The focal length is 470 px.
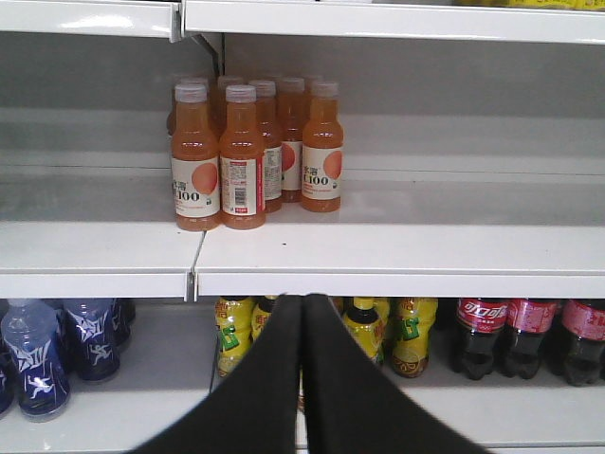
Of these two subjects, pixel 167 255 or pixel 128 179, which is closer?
pixel 167 255

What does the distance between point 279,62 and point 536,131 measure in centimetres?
49.5

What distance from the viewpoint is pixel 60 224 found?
2.218 ft

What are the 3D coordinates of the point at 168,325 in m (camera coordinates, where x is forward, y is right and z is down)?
(0.954, -0.269, 0.198)

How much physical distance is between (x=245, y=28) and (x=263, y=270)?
27.9 centimetres

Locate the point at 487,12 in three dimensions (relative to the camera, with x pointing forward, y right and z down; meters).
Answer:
(0.452, 0.179, -0.208)

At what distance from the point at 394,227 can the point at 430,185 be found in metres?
0.222

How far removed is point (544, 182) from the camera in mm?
910

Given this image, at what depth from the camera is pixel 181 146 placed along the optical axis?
0.623 m

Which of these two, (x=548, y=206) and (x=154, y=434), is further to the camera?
(x=548, y=206)

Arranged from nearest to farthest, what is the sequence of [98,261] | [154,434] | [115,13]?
[115,13] < [98,261] < [154,434]

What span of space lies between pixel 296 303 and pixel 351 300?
620 mm

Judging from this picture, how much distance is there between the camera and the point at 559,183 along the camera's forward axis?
0.908 metres

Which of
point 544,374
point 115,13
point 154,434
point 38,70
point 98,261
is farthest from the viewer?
point 544,374

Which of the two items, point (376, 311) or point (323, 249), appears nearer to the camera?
point (323, 249)

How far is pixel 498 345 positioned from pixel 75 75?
873 mm

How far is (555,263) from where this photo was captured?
620 mm

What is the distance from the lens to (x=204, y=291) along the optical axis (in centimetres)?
57.8

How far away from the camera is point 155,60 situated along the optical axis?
2.620 feet

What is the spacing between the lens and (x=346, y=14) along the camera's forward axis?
449 millimetres

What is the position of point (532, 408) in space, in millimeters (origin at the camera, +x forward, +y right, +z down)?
(794, 380, 300)

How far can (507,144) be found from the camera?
0.890 m

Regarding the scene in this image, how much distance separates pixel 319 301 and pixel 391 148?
0.806 meters
